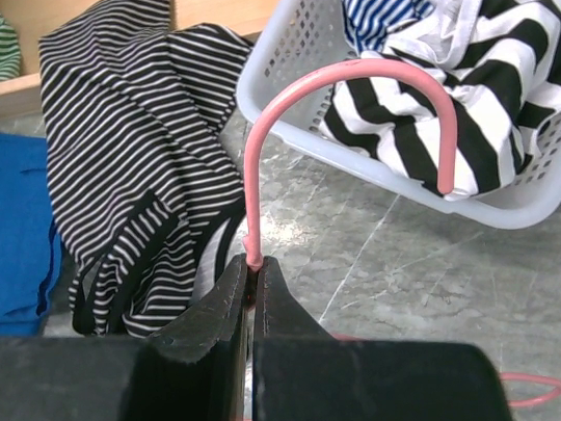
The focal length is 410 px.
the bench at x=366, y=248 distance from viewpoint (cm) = 40.7
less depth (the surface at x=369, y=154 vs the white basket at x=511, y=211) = white basket at x=511, y=211
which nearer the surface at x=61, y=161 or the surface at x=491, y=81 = surface at x=491, y=81
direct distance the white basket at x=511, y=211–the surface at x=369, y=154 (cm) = 12.1
